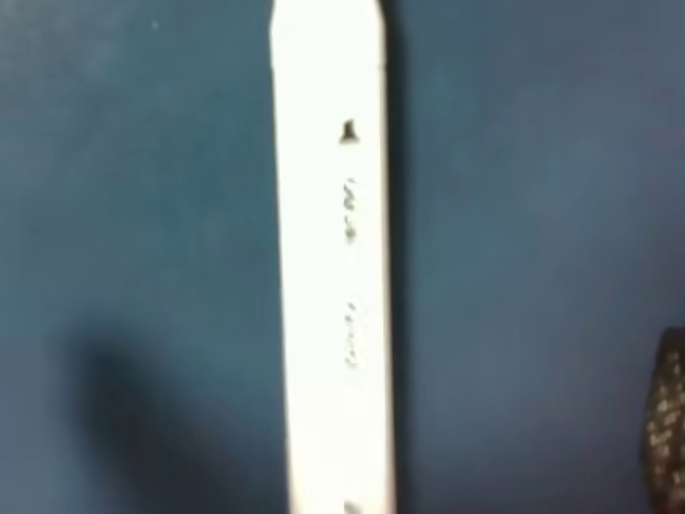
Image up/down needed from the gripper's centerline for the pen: up
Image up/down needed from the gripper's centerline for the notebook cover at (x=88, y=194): up
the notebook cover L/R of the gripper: left
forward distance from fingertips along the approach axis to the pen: 0.02 metres
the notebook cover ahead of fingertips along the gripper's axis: 0.04 metres
